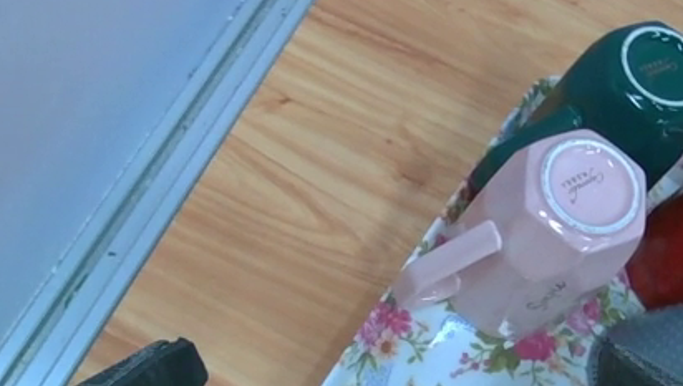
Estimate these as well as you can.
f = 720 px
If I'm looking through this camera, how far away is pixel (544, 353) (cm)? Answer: 39.4
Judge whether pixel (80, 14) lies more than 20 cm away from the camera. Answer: yes
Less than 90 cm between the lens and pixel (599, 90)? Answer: yes
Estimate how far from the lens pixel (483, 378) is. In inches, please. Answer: 15.1
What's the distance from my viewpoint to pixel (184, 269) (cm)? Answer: 39.3
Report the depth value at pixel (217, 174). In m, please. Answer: 0.420
